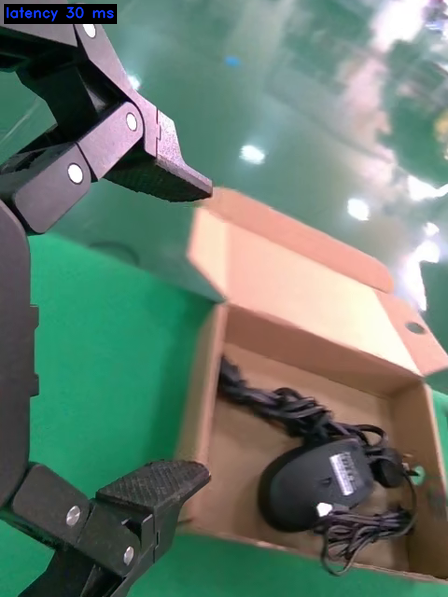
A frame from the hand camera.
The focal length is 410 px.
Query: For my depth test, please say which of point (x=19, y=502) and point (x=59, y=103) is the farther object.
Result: Point (x=59, y=103)
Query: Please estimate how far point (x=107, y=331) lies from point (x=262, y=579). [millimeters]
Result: 215 mm
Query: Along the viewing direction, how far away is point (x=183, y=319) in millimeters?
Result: 365 mm
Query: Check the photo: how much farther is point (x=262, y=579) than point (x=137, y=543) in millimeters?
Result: 171 mm
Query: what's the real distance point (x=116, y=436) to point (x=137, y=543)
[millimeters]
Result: 194 mm
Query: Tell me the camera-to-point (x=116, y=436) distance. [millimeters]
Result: 290 mm
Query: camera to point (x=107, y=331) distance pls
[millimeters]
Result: 331 mm
